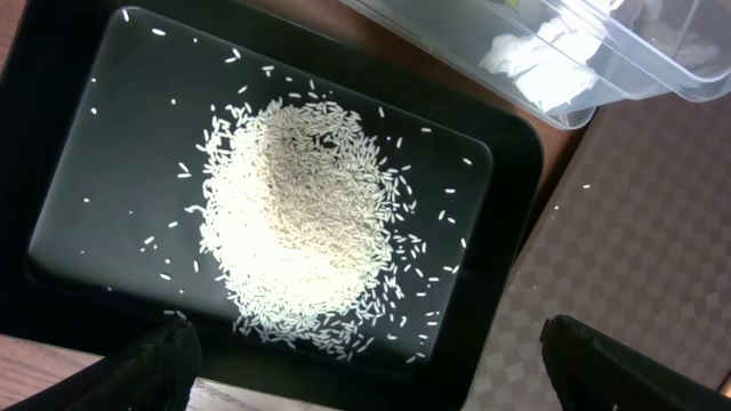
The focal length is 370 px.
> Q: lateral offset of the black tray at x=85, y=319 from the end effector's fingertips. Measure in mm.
Left 155 mm.
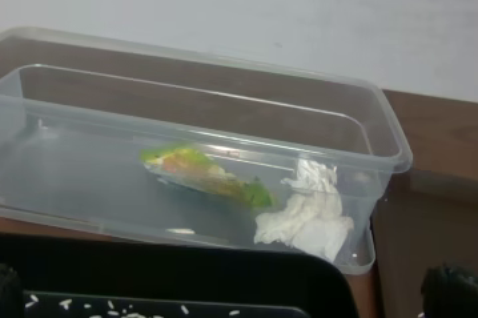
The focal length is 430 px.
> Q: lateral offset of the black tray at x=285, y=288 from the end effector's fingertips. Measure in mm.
Right 42 mm.
